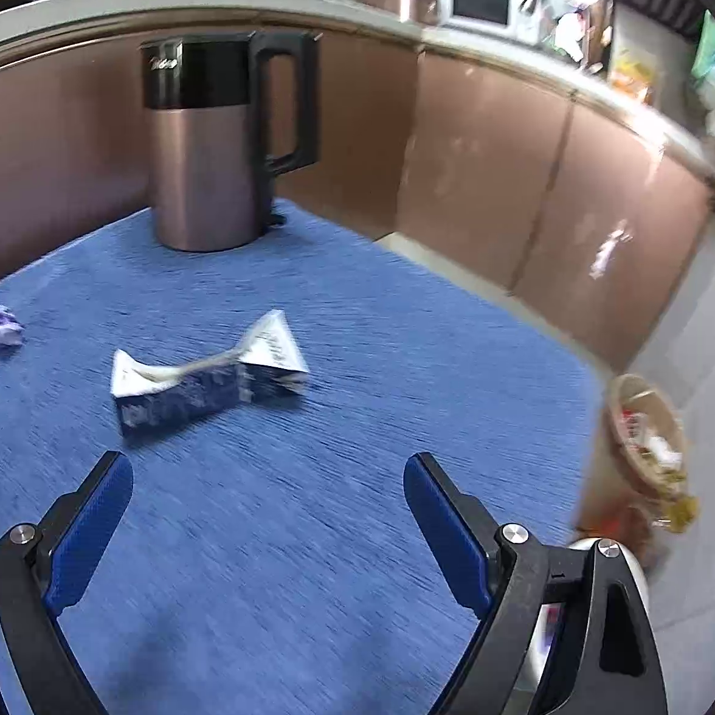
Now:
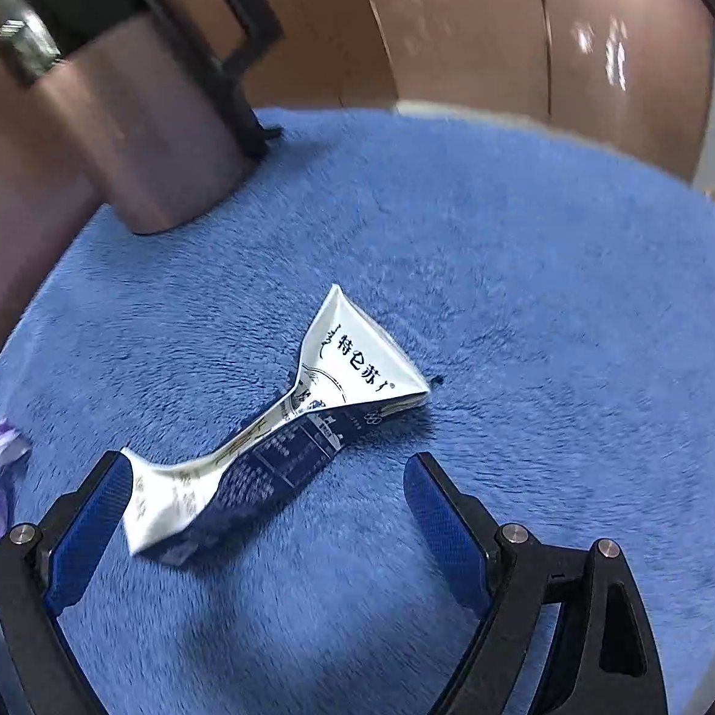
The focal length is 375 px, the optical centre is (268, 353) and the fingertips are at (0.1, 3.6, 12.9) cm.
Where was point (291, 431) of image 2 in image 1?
[226, 370]
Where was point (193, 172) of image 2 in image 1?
[218, 221]
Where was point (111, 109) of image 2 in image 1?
[190, 152]
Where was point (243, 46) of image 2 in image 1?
[289, 156]
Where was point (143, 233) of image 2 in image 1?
[166, 245]
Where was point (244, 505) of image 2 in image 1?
[182, 404]
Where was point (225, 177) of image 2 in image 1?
[236, 234]
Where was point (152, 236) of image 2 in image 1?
[171, 249]
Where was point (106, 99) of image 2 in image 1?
[192, 145]
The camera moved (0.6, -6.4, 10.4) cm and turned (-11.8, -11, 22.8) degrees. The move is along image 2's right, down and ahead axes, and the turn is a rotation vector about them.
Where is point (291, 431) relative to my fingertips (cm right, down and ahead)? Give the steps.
Same point in image 1: (226, 370)
Lens distortion: small
With the camera's turn undone = (226, 370) rotated by (11.8, 11, -22.8) degrees = (291, 295)
Disparity in y = 295 - 431 = -136 px
Pixels from centre = 295 - 353 = -58 px
Depth = (focal length · move down - pixels from centre · move ahead) / disparity = (375 · (-6.4) - (-58) · 10.4) / (-136) = (-2400 - (-603.2)) / (-136) = -1796.8 / (-136) = 13.2 cm
Right of the camera = (x - centre x) · depth / focal length = (291 - 268) · 13.2 / 375 = 0.8 cm
Down from the camera = (y - centre y) · depth / focal length = (431 - 353) · 13.2 / 375 = 2.7 cm
Offset = (right, down, depth) - fingertips = (0.8, 2.7, 13.2) - (0.1, 3.6, 12.9) = (0.7, -0.9, 0.3) cm
If I closed now, would that point be between the fingertips? yes
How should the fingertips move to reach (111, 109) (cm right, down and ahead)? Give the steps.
Same point in image 1: (190, 152)
Lens distortion: too large to triangulate
Depth ≈ 18.9 cm
Right of the camera ≈ -10.2 cm
Down from the camera ≈ -15.8 cm
Offset = (right, down, depth) - fingertips = (-10.2, -15.8, 18.9) - (0.1, 3.6, 12.9) = (-10.3, -19.4, 6.0) cm
If I closed now, would that point be between the fingertips? no
